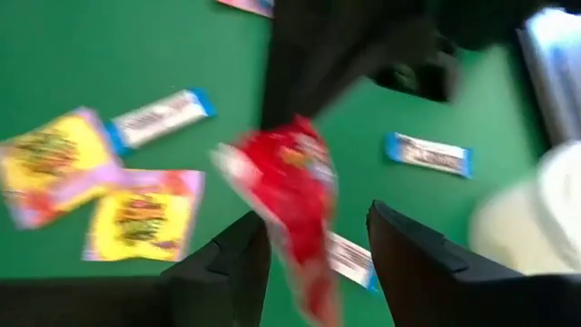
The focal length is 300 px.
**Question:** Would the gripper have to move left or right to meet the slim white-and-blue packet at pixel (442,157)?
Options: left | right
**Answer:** right

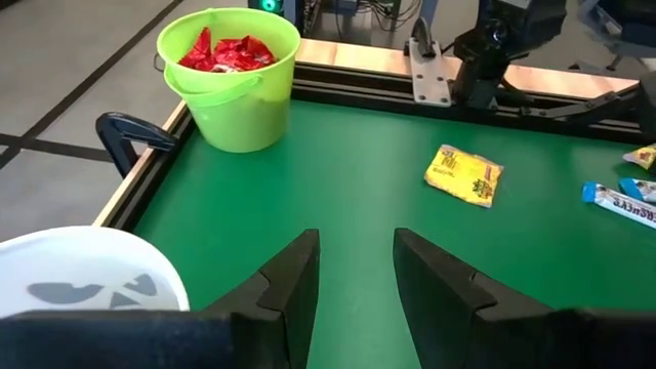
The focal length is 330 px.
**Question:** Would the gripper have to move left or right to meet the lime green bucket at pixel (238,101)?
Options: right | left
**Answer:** left

